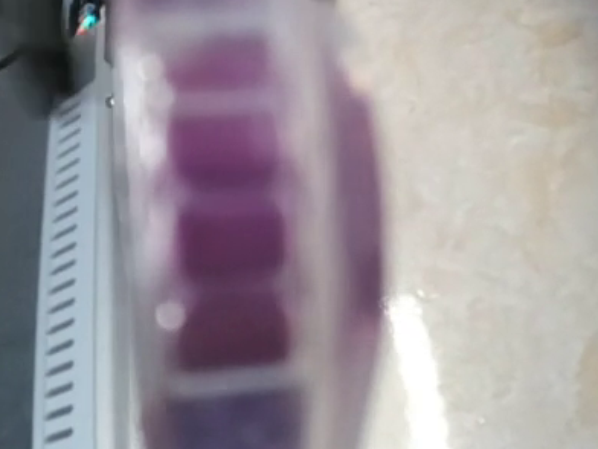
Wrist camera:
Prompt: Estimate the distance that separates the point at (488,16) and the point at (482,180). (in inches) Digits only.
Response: 3.0

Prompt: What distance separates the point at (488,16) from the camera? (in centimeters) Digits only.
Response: 31.0

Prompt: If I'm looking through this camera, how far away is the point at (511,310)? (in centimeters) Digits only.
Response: 25.3

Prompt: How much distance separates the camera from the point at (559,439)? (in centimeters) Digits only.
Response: 22.7

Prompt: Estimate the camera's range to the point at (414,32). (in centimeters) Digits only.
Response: 32.7

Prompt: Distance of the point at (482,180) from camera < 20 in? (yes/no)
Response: Yes

